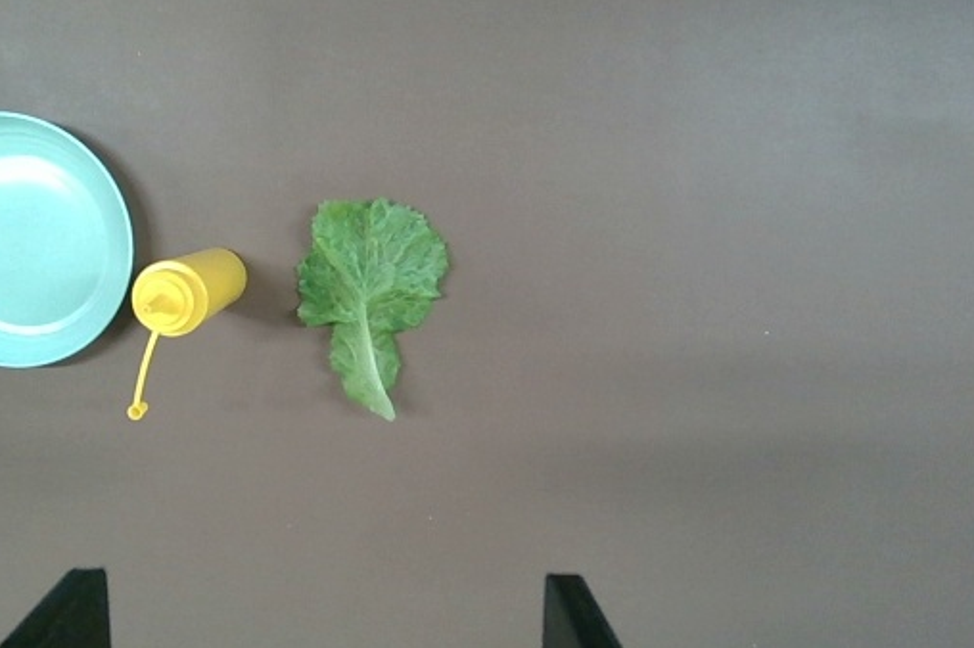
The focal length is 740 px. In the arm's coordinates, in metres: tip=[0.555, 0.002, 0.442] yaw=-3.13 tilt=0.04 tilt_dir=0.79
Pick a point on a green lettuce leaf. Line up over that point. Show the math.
Green lettuce leaf: pixel (372, 292)
Going straight down, the gripper lands at: (380, 317)
Error right in the image ≈ -0.006 m
Error up in the image ≈ 0.021 m
Image right, in the arm's axes = (cos(yaw), sin(yaw)) = (cos(-3.13), sin(-3.13)) = (-1.000, -0.012)
Image up, in the arm's axes = (-sin(yaw), cos(yaw)) = (0.012, -1.000)
Move = error right × image right + error up × image up = -0.006 × (-1.000, -0.012) + 0.021 × (0.012, -1.000) = (0.006, -0.021) m
New position = tip + move = (0.555, 0.002) + (0.006, -0.021) = (0.561, -0.019) m
Length of the move = √(0.006² + (-0.021)²) = 0.022 m
Lined up before moving (within 0.02 m)? 0.022 ≥ 0.02, so no
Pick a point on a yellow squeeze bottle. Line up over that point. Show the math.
Yellow squeeze bottle: pixel (188, 292)
Going straight down, the gripper lands at: (380, 317)
Error right in the image ≈ -0.113 m
Error up in the image ≈ 0.035 m
Image right, in the arm's axes = (cos(yaw), sin(yaw)) = (cos(-3.13), sin(-3.13)) = (-1.000, -0.012)
Image up, in the arm's axes = (-sin(yaw), cos(yaw)) = (0.012, -1.000)
Move = error right × image right + error up × image up = -0.113 × (-1.000, -0.012) + 0.035 × (0.012, -1.000) = (0.113, -0.034) m
New position = tip + move = (0.555, 0.002) + (0.113, -0.034) = (0.668, -0.032) m
Length of the move = √(0.113² + (-0.034)²) = 0.118 m
Lined up before moving (within 0.02 m)? 0.118 ≥ 0.02, so no
